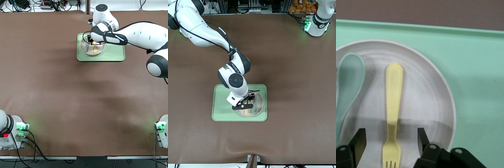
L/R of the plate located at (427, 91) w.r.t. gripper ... right
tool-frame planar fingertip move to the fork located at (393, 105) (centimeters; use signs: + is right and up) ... 0, 3
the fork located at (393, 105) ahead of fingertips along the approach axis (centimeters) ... 2
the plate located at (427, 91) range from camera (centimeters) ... 18
